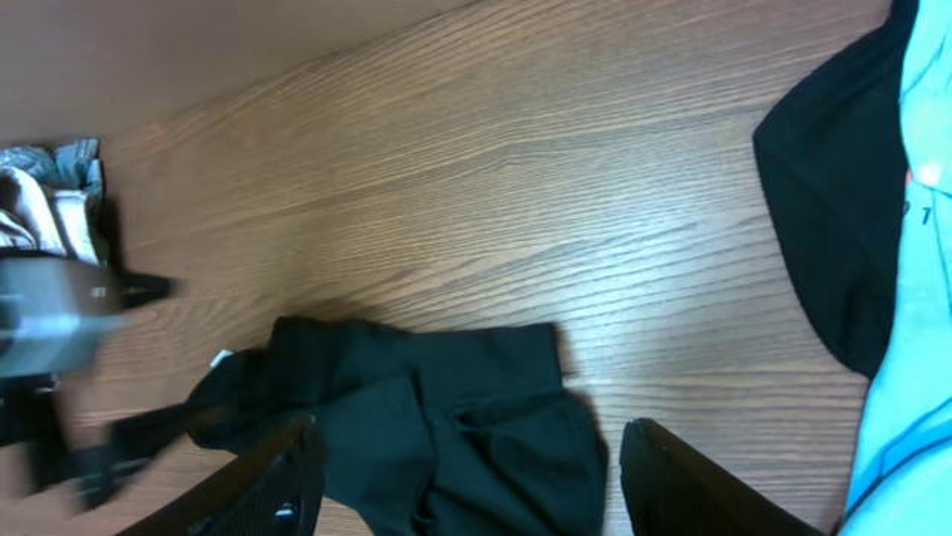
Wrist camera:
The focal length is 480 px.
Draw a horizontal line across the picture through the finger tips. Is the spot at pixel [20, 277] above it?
yes
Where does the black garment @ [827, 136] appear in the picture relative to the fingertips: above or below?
above
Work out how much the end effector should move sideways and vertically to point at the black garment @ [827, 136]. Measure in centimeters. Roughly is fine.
right by 26; up by 1
